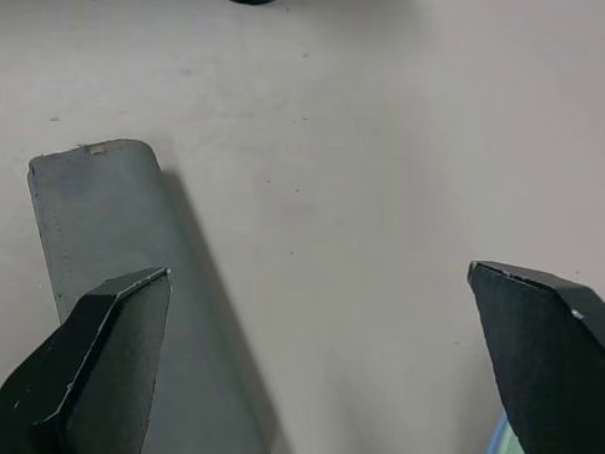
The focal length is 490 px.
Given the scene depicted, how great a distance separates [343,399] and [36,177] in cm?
15.8

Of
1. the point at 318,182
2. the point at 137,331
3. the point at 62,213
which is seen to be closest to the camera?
the point at 137,331

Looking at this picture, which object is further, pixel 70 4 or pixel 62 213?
pixel 70 4

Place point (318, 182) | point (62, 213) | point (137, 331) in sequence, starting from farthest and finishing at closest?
point (318, 182), point (62, 213), point (137, 331)

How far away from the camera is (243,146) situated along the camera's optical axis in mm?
258

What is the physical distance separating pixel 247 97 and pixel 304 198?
7.3cm

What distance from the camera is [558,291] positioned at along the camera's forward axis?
0.08m

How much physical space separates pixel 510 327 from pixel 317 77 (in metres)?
0.24

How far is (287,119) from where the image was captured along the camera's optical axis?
275 mm

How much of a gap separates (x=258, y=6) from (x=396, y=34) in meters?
0.09

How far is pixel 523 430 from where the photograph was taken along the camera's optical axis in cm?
8.5

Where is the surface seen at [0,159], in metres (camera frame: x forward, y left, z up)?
(0.227, 0.147, 0.033)

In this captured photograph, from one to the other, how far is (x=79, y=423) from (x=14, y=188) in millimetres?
199

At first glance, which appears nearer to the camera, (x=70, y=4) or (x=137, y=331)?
(x=137, y=331)

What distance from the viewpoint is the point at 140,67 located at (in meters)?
0.27

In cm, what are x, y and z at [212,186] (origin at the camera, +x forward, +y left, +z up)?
(24.1, 4.5, 2.0)

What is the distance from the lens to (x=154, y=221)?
0.20 m

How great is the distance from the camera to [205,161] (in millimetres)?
248

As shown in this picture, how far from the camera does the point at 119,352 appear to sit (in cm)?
7.2

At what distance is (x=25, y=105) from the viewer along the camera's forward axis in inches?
9.61

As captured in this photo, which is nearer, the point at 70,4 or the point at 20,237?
the point at 20,237

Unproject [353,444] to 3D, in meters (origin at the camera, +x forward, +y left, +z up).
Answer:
(0.193, -0.020, -0.086)
